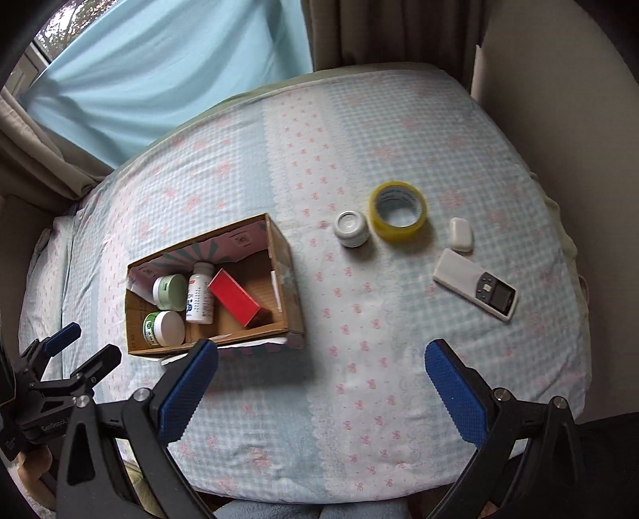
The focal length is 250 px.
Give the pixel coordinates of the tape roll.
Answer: (398, 217)
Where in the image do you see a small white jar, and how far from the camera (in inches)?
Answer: (351, 228), 14.4 in
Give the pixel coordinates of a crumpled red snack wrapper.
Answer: I'd need a view that shows the crumpled red snack wrapper, and this one doesn't.
